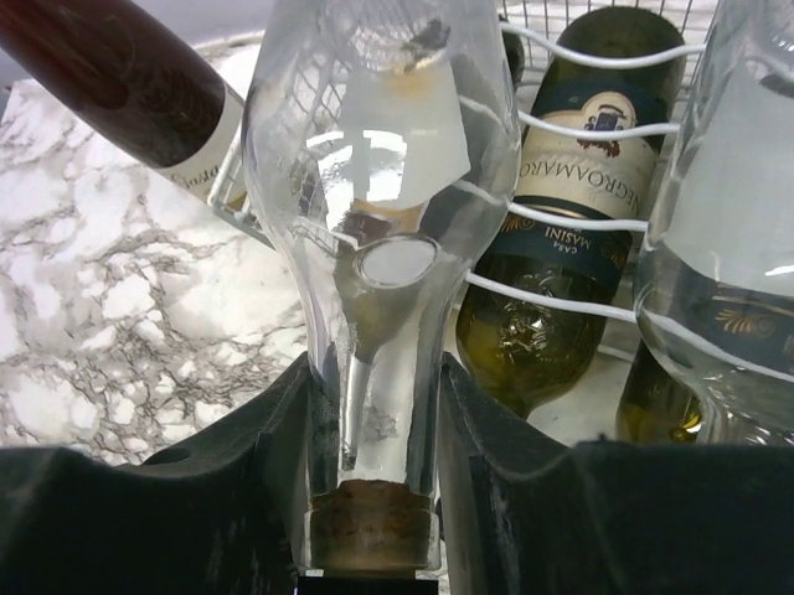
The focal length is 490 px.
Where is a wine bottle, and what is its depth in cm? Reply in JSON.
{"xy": [130, 79], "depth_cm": 24.8}
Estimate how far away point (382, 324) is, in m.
0.12
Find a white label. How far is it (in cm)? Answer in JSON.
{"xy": [194, 174], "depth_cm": 30.6}
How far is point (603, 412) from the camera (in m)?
0.28
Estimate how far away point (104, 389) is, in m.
0.41
